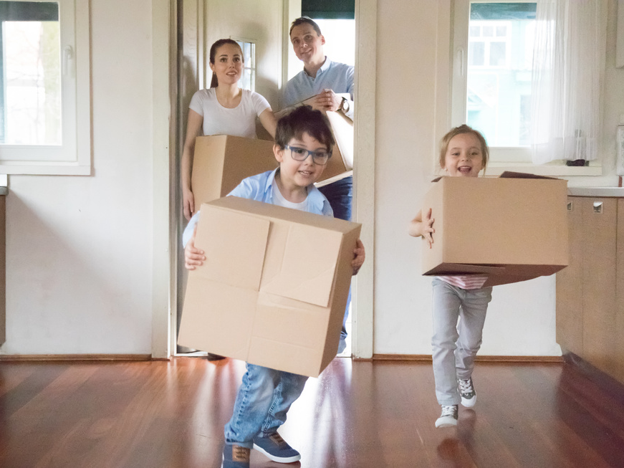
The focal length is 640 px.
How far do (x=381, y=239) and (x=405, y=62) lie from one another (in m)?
0.80

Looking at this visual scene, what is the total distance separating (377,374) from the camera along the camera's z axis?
2.69 metres

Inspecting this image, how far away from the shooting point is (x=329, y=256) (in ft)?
4.60

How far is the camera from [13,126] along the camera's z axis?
9.39 ft

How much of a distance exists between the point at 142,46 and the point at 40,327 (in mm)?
1345

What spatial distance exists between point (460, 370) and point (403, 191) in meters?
0.90

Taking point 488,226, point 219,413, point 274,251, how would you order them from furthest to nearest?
point 219,413 → point 488,226 → point 274,251

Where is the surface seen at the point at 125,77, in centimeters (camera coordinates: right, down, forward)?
(-83, -70, 283)

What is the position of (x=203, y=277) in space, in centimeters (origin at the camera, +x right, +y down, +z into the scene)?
(-25, 10, 149)

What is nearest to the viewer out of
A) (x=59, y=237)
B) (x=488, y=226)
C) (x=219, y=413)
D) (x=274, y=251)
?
(x=274, y=251)

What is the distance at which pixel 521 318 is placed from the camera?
9.64 feet

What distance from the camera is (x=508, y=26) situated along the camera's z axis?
2.91m

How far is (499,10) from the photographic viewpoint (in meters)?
2.90

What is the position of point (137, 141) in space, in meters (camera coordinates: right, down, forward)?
(-0.78, -0.41, 2.85)

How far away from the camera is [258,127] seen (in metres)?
3.09

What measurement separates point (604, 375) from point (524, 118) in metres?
1.17

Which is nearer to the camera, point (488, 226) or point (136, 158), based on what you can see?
point (488, 226)

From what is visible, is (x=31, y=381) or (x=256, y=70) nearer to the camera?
(x=31, y=381)

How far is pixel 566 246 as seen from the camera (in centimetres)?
176

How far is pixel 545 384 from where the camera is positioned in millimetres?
2580

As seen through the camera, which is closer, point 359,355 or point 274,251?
point 274,251

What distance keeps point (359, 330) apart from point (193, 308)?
1.51 metres

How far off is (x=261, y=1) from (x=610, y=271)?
2.13 metres
